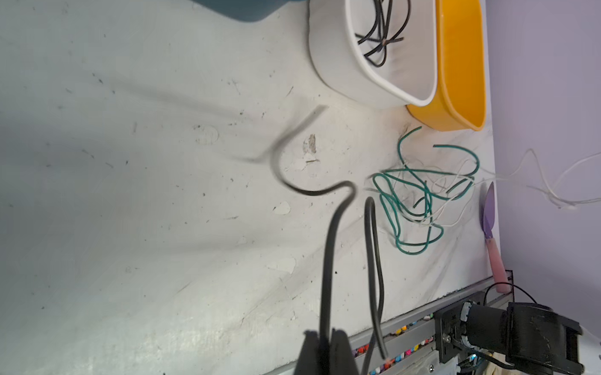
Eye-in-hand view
The actual distance between the spot at pixel [600, 325] and the spot at pixel [116, 304] is close to 0.852 m.
The actual distance between the spot at pixel [217, 345] and the spot at pixel [176, 276] is close to 0.057 m.
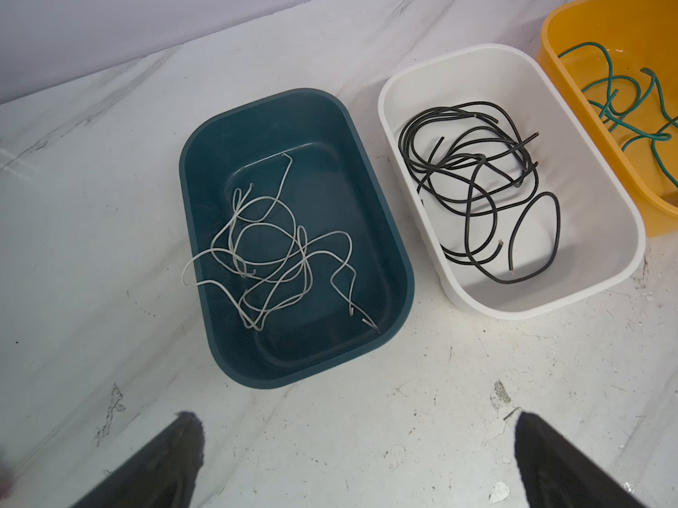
The actual distance between the spot at pixel [288, 7] and the spot at pixel [500, 282] is close to 0.466 m.
The actual distance between the spot at pixel [579, 343] and the spot at pixel [117, 9] is close to 0.641 m.
